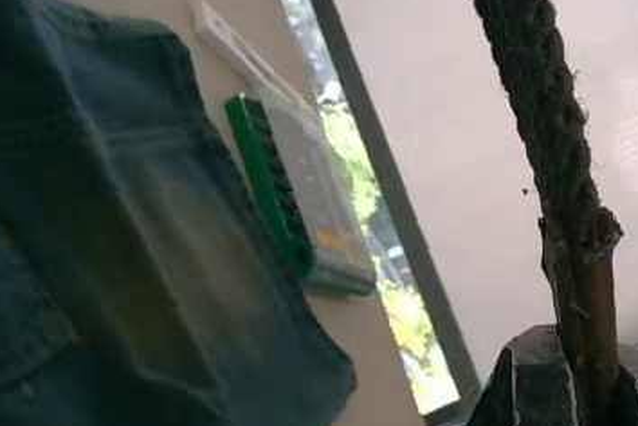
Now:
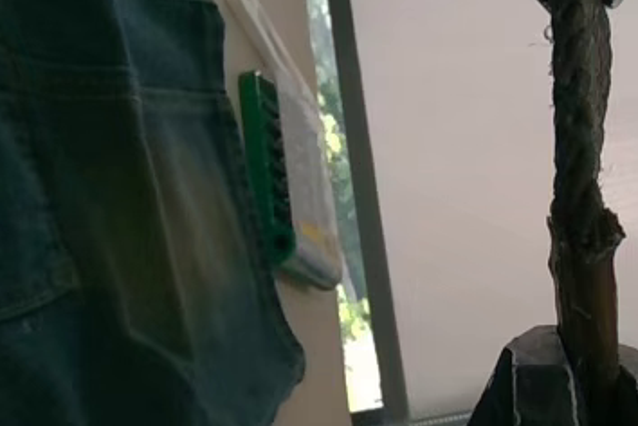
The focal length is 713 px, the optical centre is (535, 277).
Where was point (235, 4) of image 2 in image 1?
[205, 35]
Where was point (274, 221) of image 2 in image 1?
[290, 236]
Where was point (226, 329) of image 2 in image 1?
[258, 352]
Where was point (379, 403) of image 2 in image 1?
[455, 396]
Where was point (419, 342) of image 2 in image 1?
[478, 326]
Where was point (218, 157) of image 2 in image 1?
[218, 186]
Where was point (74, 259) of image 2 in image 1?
[67, 313]
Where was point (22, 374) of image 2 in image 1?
out of view
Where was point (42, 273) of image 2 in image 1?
[32, 333]
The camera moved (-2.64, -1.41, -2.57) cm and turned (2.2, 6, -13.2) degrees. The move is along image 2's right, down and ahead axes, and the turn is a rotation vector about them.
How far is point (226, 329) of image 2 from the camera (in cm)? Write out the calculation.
In image 1: (258, 352)
Lens distortion: small
Corrected for the turn = (258, 352) rotated by (-2.2, -6, 13.2) degrees = (154, 306)
Disparity in x = 154 - 226 = -72 px
Pixels from centre = 154 - 535 = -381 px
Depth = (focal length * move right - pixels from centre * move ahead) / disparity = (713 * (-2.64) - (-381) * (-2.57)) / (-72) = (-1882.32 - 979.17) / (-72) = -2861.49 / (-72) = 39.7 cm
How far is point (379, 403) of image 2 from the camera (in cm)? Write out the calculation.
In image 1: (455, 396)
Lens distortion: small
Corrected for the turn = (455, 396) rotated by (-2.2, -6, 13.2) degrees = (349, 396)
Disparity in x = 349 - 379 = -30 px
Pixels from centre = 349 - 535 = -186 px
Depth = (focal length * move right - pixels from centre * move ahead) / disparity = (713 * (-2.64) - (-186) * (-2.57)) / (-30) = (-1882.32 - 478.02) / (-30) = -2360.34 / (-30) = 78.7 cm
